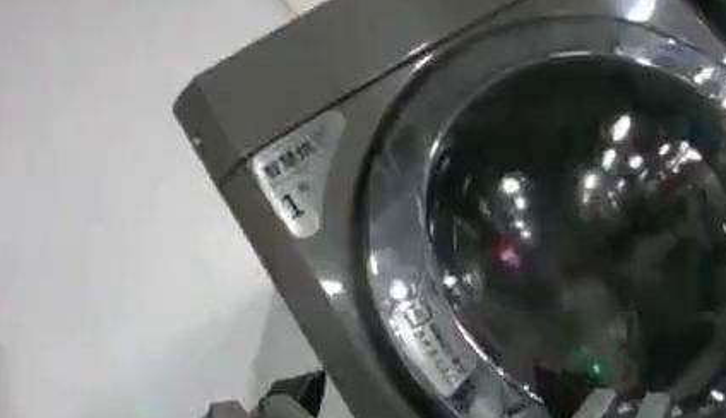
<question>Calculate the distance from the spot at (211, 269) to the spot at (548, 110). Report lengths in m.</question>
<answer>0.967 metres.</answer>
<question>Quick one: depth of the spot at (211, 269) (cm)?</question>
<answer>140.6 centimetres.</answer>
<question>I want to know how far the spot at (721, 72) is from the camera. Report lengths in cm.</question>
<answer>66.7 centimetres.</answer>
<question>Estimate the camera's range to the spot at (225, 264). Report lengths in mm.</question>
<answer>1409 millimetres.</answer>
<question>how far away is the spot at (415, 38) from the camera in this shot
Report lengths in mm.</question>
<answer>742 millimetres.</answer>
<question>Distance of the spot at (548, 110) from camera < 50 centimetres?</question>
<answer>No.</answer>
